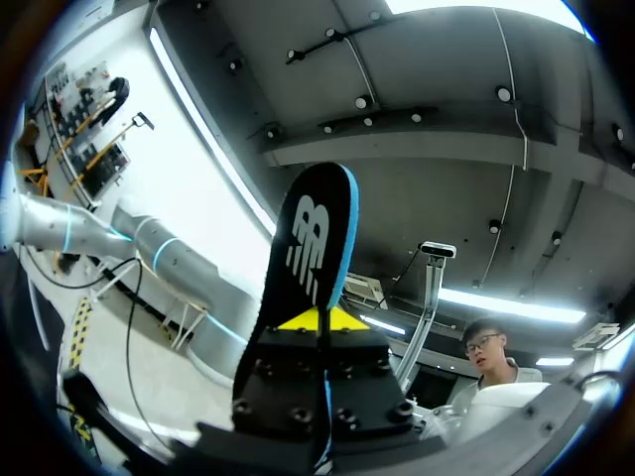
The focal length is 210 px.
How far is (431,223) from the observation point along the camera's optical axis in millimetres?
2462

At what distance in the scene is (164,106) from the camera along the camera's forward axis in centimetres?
195.1

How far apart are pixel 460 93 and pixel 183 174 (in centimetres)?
342.8

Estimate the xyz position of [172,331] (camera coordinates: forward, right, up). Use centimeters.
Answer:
(232.9, -230.8, -151.7)

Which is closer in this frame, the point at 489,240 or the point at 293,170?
the point at 489,240

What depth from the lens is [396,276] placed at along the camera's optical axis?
3.759 meters

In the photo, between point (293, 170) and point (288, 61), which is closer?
point (288, 61)

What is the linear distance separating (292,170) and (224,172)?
1.139 m

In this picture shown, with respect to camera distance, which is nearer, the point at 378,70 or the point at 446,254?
the point at 446,254

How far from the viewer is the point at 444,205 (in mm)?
2143

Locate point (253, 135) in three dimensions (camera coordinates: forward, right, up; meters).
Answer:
(2.906, -1.078, 1.539)

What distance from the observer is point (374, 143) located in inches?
70.92

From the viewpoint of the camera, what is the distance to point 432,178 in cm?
202.2

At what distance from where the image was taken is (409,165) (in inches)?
82.64

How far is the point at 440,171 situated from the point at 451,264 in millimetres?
1521

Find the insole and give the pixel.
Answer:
[312,239]

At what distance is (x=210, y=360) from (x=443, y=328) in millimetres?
4649

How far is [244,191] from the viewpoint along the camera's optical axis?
2888mm
